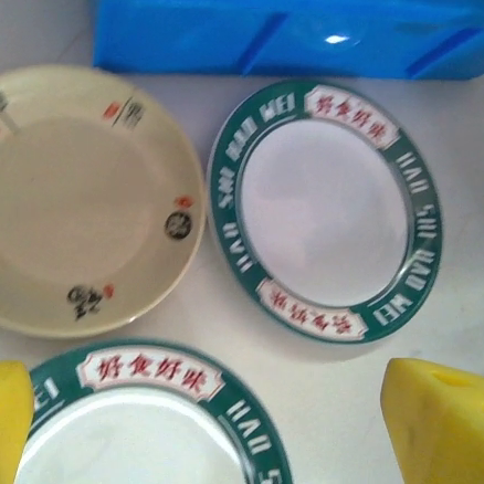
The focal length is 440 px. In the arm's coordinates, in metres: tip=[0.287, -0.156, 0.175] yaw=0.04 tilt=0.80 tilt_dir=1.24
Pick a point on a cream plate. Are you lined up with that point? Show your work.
Cream plate: at (56, 204)
Spot straight below the gripper: (111, 363)
Error right in the picture ~ -0.034 m
Error up in the picture ~ 0.085 m
Picture right, in the arm's axes = (cos(yaw), sin(yaw)) = (cos(0.04), sin(0.04)) = (0.999, 0.040)
Picture up, in the arm's axes = (-sin(yaw), cos(yaw)) = (-0.040, 0.999)
Move = error right * picture right + error up * picture up = -0.034 * (0.999, 0.040) + 0.085 * (-0.040, 0.999) = (-0.037, 0.084) m
Target = tip + move = (0.287, -0.156) + (-0.037, 0.084) = (0.250, -0.072) m
Length of the move = sqrt((-0.037)**2 + 0.084**2) = 0.092 m
Lined up (within 0.02 m)? 0.092 >= 0.02, so no
